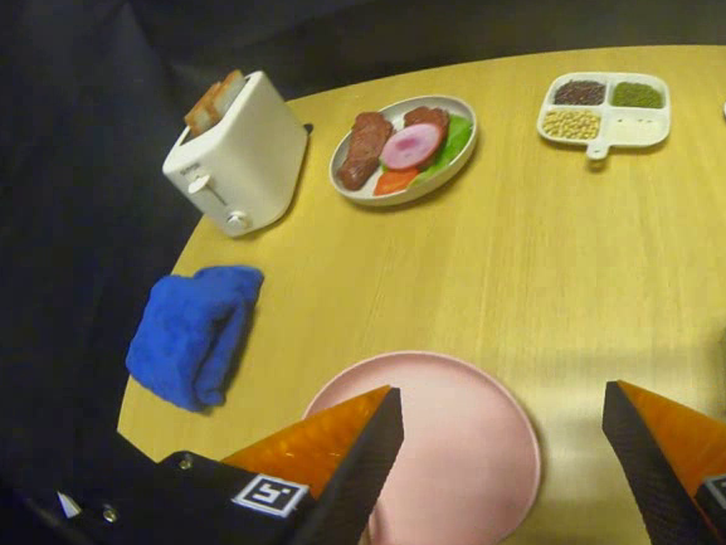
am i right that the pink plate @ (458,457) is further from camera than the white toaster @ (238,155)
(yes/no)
no
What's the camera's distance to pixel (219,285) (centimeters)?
Roughly 46.3 cm from the viewpoint.
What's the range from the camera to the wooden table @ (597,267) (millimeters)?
I'd say 305 mm.
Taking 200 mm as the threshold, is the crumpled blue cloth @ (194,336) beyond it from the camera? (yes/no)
yes
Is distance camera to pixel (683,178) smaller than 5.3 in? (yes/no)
no
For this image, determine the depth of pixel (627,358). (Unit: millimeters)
Around 252 mm.
